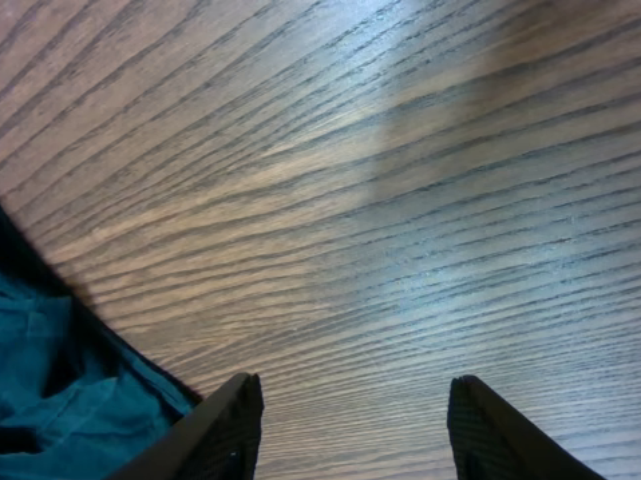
forward distance from fingertips along the tool axis to the cloth @ 52,403 - 11.5 centimeters
sideways and up-down TCP shift to the cloth @ 52,403 - left by 17.6 centimeters, down by 12.1 centimeters
